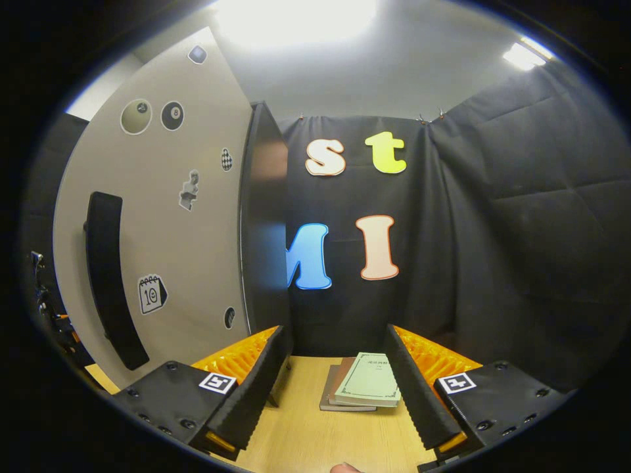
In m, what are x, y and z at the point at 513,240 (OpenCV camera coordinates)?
(0.612, 0.010, 0.433)

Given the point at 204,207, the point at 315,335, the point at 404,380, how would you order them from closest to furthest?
the point at 404,380 < the point at 204,207 < the point at 315,335

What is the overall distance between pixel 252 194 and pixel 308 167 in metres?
0.546

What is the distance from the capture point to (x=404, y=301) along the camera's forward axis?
0.730 m

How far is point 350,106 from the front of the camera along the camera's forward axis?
0.900 m

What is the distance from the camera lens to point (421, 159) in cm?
78.9

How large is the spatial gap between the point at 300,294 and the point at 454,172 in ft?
2.763

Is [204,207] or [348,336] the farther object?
[348,336]

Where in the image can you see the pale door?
[164, 230]

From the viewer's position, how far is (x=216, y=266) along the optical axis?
0.298 m

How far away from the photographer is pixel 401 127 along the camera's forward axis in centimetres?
83.0

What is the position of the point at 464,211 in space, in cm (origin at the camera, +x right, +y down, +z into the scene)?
(54.5, -11.1, 62.5)

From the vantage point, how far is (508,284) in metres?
0.440

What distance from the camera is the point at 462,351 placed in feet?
1.793

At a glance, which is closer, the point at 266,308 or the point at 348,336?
the point at 266,308

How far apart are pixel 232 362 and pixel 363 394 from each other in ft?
1.530

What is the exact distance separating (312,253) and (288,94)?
1010 mm

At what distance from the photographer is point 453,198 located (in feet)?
2.196
